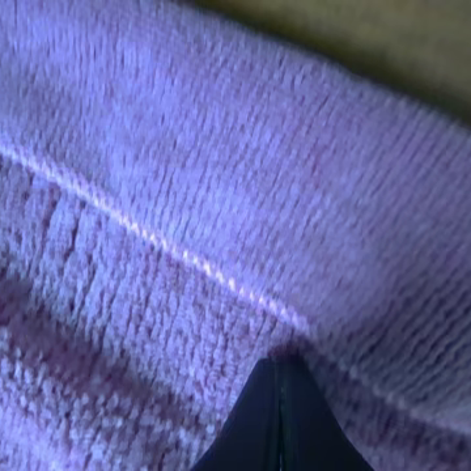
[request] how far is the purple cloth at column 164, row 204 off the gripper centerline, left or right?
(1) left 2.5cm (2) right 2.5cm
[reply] (1) left 2.5cm
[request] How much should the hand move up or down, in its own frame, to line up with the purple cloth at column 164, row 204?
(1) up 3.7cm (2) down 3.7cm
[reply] (1) up 3.7cm
